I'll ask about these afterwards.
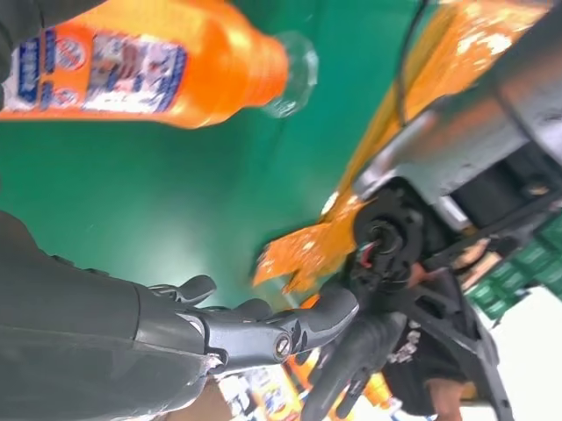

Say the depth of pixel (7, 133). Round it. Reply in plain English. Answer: 24 cm from the camera.
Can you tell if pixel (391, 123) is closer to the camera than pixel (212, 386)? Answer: Yes.
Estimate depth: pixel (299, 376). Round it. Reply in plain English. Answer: 80 cm from the camera.
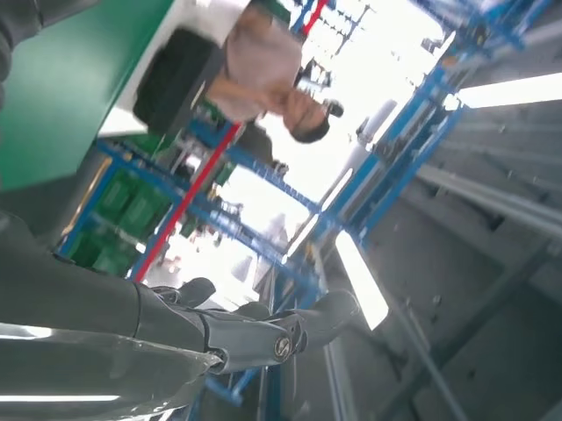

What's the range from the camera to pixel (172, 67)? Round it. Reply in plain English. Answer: About 88 cm.
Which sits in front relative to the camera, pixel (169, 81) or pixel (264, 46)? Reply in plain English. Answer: pixel (169, 81)
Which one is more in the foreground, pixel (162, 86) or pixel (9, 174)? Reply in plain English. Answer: Pixel (9, 174), it seems.
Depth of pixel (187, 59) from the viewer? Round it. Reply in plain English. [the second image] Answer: It's about 88 cm away.
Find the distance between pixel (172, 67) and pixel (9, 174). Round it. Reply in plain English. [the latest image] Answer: Around 44 cm.
